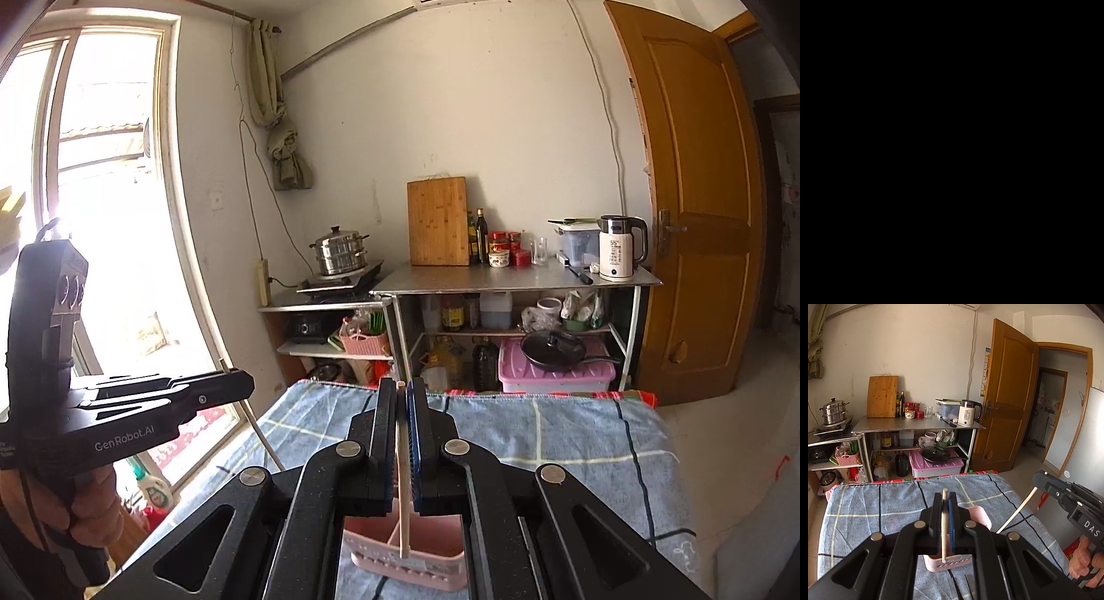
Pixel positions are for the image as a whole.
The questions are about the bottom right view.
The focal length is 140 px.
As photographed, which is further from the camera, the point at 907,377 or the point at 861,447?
the point at 907,377

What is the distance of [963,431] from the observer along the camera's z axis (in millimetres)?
1641

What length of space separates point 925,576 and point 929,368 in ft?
5.293

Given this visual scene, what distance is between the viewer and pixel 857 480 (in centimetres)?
116.8

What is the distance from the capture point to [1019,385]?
4.628 feet

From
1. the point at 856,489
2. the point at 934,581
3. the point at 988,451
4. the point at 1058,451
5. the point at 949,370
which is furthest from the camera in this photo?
the point at 1058,451

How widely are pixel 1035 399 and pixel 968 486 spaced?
3.273 metres

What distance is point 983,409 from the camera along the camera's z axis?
140.8cm

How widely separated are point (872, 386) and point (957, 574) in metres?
1.542

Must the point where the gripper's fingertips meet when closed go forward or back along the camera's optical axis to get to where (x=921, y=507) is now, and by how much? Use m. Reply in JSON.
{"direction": "forward", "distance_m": 0.314}

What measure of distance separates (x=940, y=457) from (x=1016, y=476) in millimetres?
1300

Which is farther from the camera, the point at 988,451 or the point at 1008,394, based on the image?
the point at 988,451

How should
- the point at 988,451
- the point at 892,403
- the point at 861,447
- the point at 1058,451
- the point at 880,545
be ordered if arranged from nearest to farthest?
the point at 880,545 < the point at 861,447 < the point at 892,403 < the point at 988,451 < the point at 1058,451

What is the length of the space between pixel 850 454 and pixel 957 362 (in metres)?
1.446

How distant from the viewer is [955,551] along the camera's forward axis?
0.064 meters

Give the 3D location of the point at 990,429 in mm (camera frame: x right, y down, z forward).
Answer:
(396, -251, 1550)

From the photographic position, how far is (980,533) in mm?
69

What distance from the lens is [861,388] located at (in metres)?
1.089

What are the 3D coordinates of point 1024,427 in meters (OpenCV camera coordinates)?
(0.963, -0.350, 1.777)

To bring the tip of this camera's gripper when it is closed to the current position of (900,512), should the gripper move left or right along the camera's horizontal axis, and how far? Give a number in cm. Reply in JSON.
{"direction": "left", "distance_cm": 17.0}

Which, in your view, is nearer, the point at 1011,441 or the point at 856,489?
the point at 856,489

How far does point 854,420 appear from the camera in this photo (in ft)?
3.895

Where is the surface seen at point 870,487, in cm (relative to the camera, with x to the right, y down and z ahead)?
(-32.9, 13.6, 45.6)

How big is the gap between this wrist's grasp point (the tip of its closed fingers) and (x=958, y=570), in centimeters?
29.7

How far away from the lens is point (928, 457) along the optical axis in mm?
1334

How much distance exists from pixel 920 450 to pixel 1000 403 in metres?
0.997

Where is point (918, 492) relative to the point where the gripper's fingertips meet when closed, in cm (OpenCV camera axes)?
(-12.8, 10.9, 36.8)
